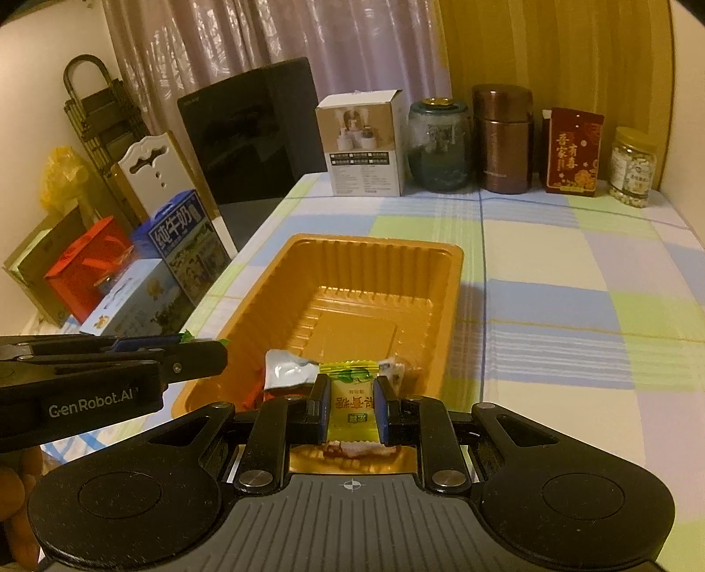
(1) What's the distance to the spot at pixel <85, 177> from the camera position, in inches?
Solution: 51.2
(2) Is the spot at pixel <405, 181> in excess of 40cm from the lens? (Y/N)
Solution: Y.
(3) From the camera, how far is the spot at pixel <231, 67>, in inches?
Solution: 49.2
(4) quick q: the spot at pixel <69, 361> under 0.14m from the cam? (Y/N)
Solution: Y.
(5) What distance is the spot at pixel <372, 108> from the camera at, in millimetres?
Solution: 468
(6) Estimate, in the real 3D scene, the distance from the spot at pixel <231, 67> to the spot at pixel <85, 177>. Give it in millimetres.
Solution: 1007
